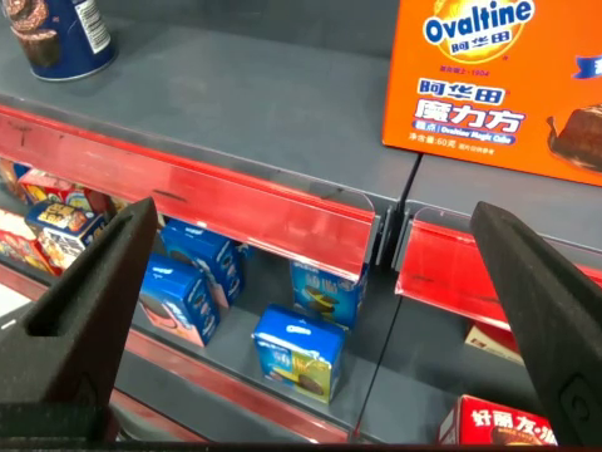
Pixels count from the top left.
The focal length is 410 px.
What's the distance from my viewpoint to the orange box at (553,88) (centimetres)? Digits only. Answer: 18.5
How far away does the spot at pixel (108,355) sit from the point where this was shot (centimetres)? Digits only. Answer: 8.7
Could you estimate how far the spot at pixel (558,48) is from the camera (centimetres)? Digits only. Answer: 17.3
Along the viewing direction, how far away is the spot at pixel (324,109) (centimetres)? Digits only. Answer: 26.9
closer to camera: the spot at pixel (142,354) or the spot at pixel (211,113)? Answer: spot at pixel (211,113)
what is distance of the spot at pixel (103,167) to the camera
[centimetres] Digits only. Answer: 27.7
